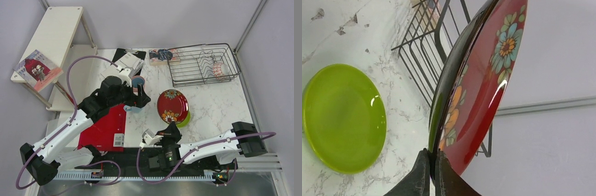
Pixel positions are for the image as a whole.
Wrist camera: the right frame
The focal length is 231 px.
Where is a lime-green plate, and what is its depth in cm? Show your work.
Position in the image: (343, 117)
Edge pixels: (344, 64), (344, 173)
Apparent size = 173 - 64 = 109 px
Actual size ≈ 14.8 cm
Distance = focal length * actual size / apparent size = 231 * 14.8 / 109 = 31.4 cm
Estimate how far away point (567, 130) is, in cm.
75.0
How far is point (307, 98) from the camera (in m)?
0.262
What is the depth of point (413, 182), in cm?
9.4
